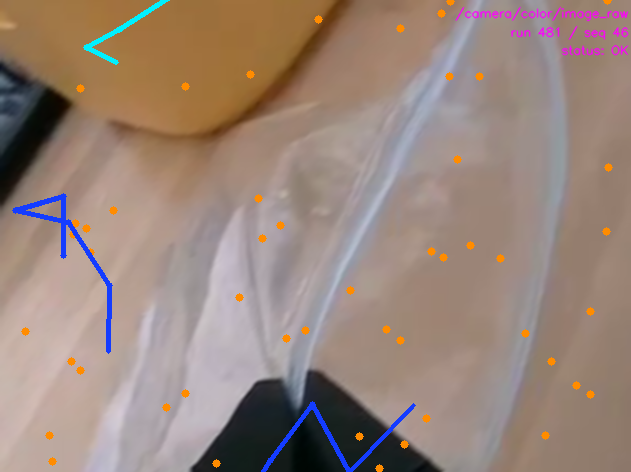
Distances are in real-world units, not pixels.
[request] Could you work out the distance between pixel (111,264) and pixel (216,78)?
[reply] 0.087m
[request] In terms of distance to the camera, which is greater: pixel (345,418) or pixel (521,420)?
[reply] pixel (521,420)
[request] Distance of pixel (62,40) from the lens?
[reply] 0.264m
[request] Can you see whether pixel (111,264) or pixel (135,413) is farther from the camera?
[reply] pixel (111,264)
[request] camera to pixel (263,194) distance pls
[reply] 0.256m
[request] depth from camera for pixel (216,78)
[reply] 0.271m
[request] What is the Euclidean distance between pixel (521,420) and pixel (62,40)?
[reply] 0.209m
